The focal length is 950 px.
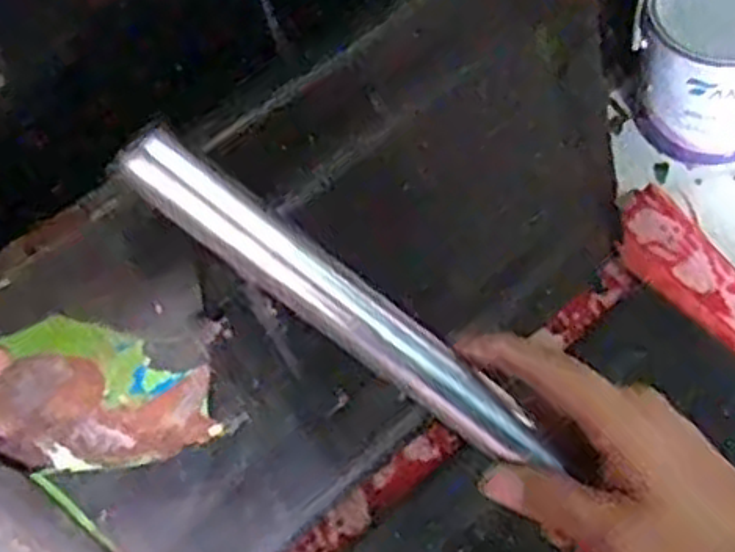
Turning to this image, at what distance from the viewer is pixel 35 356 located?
1.664 feet

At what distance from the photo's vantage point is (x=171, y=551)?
2.156ft

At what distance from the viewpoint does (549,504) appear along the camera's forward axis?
0.382 metres

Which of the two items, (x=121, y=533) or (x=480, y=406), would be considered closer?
(x=480, y=406)

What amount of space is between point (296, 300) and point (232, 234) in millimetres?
35

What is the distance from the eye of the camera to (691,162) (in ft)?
3.010

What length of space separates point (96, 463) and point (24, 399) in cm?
7.3

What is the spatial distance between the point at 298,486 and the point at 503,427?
352mm

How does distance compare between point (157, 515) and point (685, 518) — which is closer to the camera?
point (685, 518)

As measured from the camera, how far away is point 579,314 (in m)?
0.853

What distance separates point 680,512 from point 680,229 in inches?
19.64

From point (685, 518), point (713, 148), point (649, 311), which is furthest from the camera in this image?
point (713, 148)

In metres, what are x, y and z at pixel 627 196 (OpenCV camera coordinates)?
(0.239, -0.072, 0.849)

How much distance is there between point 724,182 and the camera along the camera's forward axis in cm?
90.9

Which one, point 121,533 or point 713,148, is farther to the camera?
point 713,148

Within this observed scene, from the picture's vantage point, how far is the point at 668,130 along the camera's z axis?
0.913 metres

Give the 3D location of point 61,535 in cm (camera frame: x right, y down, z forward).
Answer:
(-17.0, 14.5, 58.0)

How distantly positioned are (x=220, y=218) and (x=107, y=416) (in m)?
0.251

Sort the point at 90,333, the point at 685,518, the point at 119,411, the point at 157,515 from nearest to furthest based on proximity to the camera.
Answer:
the point at 685,518 < the point at 90,333 < the point at 119,411 < the point at 157,515

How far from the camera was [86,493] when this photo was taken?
0.580 meters

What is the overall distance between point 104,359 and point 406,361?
0.707ft

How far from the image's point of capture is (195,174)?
354 millimetres

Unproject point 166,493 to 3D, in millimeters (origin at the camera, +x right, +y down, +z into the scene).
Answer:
(-122, 134, 627)
